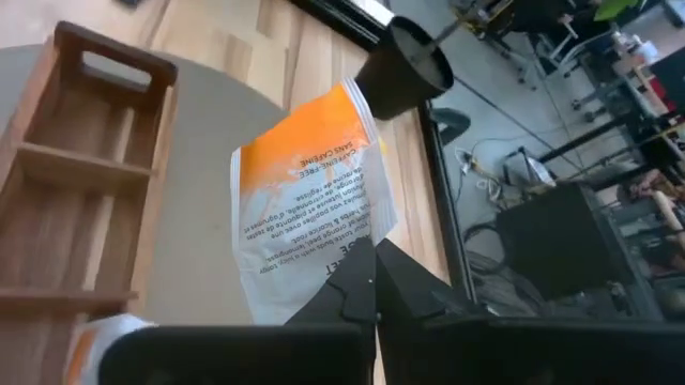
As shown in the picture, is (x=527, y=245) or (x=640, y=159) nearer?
(x=527, y=245)

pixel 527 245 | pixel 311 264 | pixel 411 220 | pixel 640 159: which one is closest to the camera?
pixel 311 264

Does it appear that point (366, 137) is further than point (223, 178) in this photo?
No

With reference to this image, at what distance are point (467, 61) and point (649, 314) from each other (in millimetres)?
2609

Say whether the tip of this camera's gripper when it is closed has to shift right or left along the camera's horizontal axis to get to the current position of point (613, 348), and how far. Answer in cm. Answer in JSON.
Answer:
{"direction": "right", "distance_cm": 1.8}

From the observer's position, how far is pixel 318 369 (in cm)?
3.6

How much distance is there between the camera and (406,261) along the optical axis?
0.288ft

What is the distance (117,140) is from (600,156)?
13.031ft

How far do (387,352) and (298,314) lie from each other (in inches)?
1.27

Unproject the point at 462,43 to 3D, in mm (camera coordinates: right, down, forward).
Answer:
(1308, -1610, 3680)

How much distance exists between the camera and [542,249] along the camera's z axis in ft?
6.792

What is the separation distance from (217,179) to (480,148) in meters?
2.786

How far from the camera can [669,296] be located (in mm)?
2161

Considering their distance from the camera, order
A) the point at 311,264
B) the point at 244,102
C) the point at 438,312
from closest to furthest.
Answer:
the point at 438,312 → the point at 311,264 → the point at 244,102

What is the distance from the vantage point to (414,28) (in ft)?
1.569

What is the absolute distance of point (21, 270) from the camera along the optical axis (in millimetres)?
194

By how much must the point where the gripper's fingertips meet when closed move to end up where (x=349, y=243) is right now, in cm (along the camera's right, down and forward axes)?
(-0.7, -0.2, 0.7)

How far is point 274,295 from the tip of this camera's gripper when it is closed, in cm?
3.9

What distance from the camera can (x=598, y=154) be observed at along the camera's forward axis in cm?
323.5

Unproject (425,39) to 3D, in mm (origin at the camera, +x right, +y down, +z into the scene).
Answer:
(121, -219, 488)

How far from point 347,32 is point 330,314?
554 mm

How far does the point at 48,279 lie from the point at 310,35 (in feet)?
1.369

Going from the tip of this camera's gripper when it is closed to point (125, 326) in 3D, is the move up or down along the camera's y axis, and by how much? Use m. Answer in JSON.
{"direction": "down", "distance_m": 0.042}

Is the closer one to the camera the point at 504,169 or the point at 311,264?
the point at 311,264

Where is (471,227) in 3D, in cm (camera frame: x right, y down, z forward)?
(78.5, 19.4, 207.3)

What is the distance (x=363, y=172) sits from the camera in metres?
0.119

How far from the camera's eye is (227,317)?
0.848 ft
